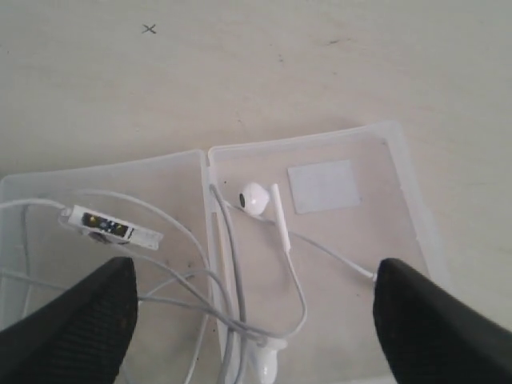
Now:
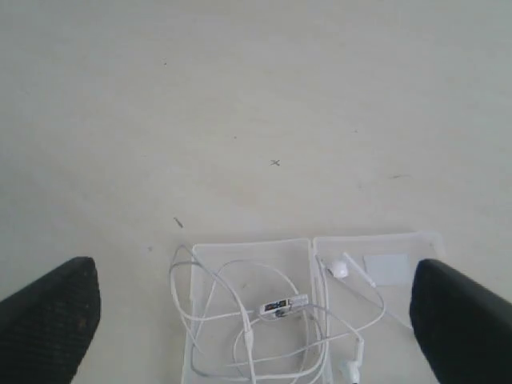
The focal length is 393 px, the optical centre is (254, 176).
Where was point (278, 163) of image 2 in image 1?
[153, 30]
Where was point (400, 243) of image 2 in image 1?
[340, 145]
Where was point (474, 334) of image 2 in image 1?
on the gripper
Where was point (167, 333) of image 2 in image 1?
out of view
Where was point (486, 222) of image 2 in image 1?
[461, 103]
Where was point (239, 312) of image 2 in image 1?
hidden
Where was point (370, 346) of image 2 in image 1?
[300, 306]
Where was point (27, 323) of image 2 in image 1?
on the gripper
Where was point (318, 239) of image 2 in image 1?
[216, 150]
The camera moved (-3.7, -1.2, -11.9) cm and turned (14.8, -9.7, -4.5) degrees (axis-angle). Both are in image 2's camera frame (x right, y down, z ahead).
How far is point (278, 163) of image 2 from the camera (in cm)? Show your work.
Match in image 1: (153, 30)
Lens distortion: small
Corrected for the turn = (153, 30) rotated by (-14.8, 9.7, 4.5) degrees = (233, 136)
Disparity in x = 233 - 278 = -45 px
Pixels from centre = 233 - 254 = -21 px
Depth = (focal length × move right - pixels from centre × move ahead) / disparity = (393 × (-3.7) - (-21) × (-11.9)) / (-45) = (-1454.1 - 249.9) / (-45) = -1704 / (-45) = 37.9 cm
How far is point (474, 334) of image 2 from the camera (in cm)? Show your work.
Match in image 1: it moves with the camera, so can't triangulate
Estimated depth ≈ 9.0 cm
